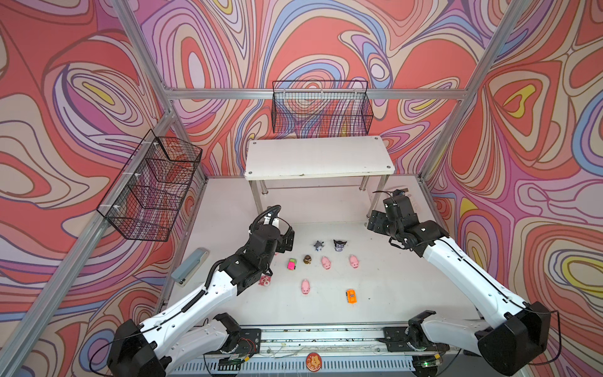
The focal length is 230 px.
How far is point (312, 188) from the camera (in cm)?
109.7
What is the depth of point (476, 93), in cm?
89.3
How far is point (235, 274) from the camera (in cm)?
53.3
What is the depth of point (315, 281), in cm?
87.6
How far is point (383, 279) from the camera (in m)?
0.888
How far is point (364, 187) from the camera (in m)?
1.078
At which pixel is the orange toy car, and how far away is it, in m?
(350, 293), 0.824 m
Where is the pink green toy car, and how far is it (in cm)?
(291, 264), 89.8 cm
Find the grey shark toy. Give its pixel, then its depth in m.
(318, 245), 0.937 m
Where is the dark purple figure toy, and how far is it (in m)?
(339, 245), 0.918 m
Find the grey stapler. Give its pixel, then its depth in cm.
(192, 264), 87.0 cm
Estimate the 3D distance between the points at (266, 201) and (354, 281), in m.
0.518
